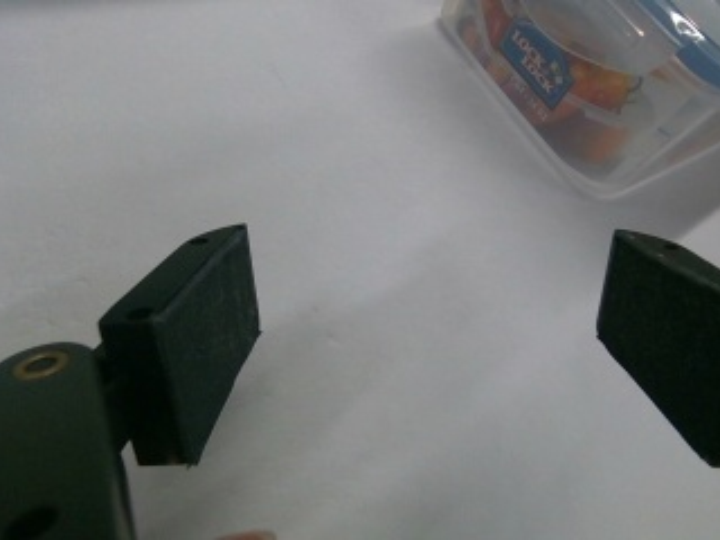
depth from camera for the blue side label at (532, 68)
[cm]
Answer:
17.9
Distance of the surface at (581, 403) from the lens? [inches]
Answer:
5.6
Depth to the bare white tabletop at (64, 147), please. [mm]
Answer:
138
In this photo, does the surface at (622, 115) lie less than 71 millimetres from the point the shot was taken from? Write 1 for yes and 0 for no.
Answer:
0
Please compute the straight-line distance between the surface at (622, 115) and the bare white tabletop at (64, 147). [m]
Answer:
0.171
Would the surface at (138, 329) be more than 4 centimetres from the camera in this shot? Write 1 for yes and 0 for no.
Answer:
1
